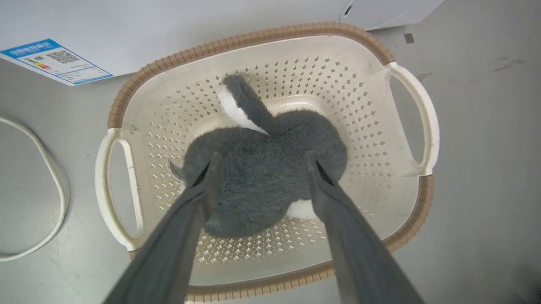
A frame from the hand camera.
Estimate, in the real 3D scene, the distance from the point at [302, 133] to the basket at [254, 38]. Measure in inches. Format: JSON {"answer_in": 4.7}
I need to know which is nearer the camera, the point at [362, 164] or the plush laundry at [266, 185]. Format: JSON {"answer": "plush laundry at [266, 185]"}
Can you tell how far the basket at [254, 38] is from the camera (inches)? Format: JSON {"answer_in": 8.5}
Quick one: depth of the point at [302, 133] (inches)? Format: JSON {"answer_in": 9.9}
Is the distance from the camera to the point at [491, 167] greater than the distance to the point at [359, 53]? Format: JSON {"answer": true}
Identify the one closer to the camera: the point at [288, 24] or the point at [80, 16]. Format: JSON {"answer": "point at [80, 16]"}
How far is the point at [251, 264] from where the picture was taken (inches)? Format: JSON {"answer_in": 8.2}
